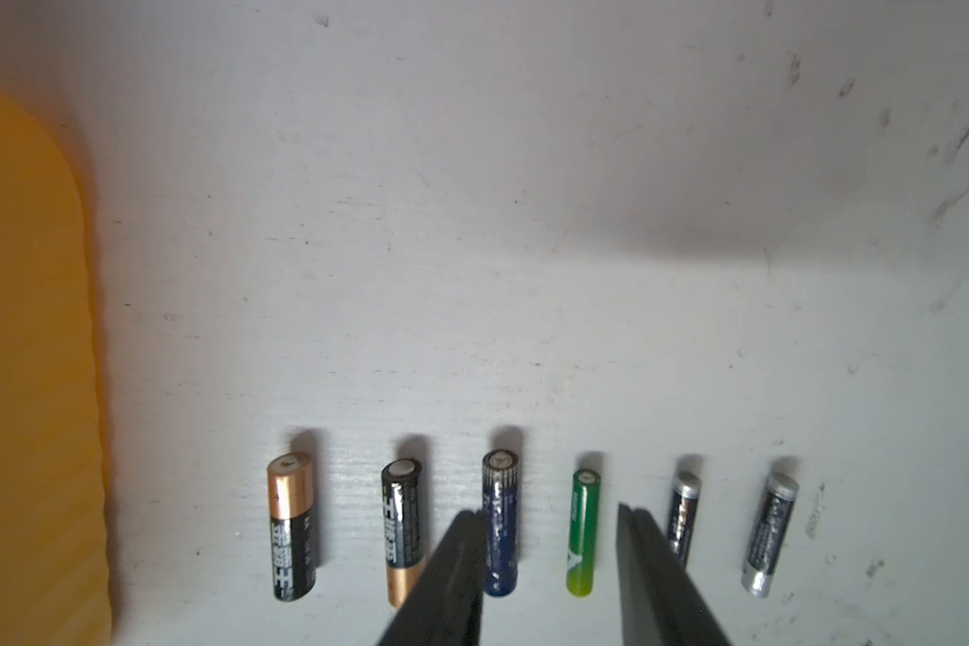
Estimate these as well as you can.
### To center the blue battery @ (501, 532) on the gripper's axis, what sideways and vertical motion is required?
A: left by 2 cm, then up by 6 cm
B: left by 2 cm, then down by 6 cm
B

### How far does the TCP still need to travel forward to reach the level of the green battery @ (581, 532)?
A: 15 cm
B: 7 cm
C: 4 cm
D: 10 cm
C

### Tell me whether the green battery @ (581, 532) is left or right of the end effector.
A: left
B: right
B

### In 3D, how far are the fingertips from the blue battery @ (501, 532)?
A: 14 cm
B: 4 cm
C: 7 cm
C

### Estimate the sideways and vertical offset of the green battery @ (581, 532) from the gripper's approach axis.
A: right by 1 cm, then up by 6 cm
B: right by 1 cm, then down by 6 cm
B

